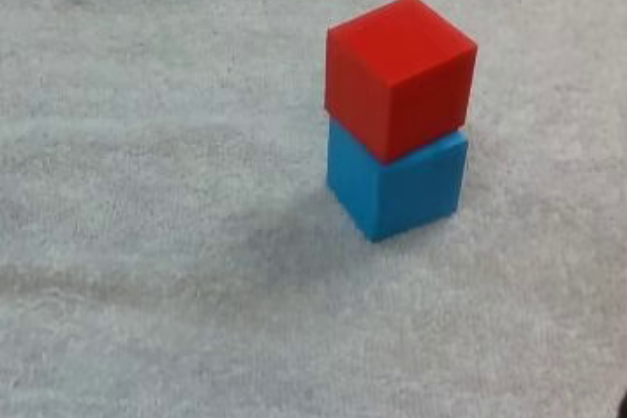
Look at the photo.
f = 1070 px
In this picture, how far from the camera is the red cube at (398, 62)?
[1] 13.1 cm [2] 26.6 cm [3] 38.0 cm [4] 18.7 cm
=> 3
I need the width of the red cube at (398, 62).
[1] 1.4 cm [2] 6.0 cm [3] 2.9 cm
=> 2
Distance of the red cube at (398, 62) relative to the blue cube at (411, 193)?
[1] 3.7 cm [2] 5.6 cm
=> 2
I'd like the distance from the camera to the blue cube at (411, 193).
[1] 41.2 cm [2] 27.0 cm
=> 1
